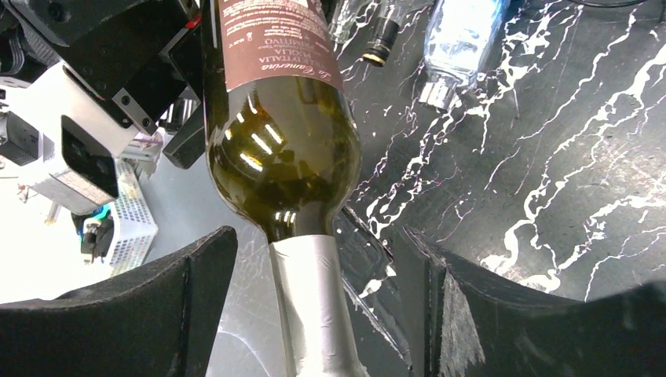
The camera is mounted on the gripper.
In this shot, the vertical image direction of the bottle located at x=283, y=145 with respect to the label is down.
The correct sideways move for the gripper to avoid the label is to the right.
